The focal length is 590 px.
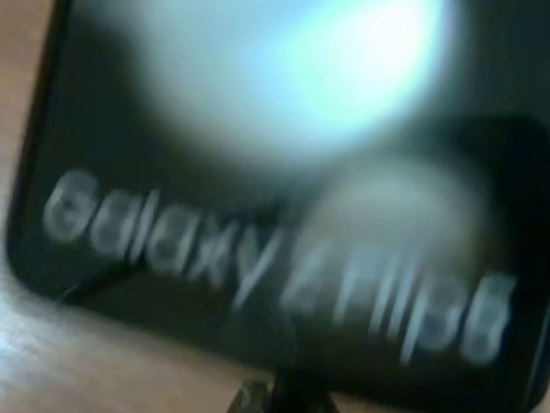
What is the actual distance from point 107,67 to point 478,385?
0.061 metres

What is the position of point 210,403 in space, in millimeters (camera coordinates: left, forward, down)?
(34, 310, 103)

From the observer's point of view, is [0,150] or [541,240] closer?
[541,240]

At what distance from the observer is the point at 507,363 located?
67mm

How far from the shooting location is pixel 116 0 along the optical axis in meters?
0.077

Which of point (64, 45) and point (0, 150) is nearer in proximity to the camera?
point (64, 45)

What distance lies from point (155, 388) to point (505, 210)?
283 millimetres

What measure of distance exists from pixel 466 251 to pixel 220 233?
0.098 ft

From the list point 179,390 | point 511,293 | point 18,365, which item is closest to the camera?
point 511,293

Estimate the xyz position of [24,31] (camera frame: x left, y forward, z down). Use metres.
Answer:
(0.156, 0.365, -0.109)

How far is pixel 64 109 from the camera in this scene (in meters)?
0.078

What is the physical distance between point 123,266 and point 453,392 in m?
0.044

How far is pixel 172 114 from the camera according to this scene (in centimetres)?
7.5

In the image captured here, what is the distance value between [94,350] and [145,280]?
0.900 feet

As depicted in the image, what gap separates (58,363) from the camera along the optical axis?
13.07 inches

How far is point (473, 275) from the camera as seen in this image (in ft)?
0.223

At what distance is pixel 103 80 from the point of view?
77mm

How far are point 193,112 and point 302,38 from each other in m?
0.017

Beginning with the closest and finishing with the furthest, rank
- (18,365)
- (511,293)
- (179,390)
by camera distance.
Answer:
(511,293)
(179,390)
(18,365)

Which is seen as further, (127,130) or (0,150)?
(0,150)

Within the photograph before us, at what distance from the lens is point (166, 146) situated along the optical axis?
0.075 m

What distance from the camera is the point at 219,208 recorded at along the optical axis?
0.244 ft

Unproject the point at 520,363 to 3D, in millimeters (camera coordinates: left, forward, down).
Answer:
(-28, 67, 18)
